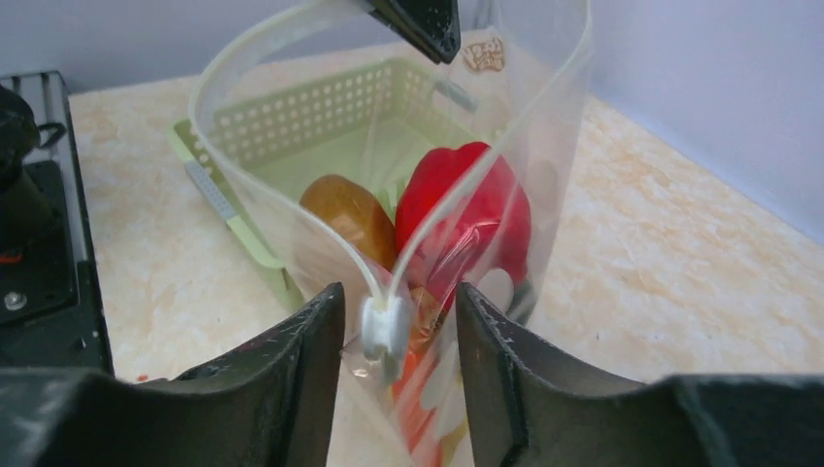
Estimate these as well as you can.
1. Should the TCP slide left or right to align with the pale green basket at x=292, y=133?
Left.
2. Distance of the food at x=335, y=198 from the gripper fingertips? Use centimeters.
8.2 cm.
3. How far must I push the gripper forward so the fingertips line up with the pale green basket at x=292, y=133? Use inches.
12.2 in.
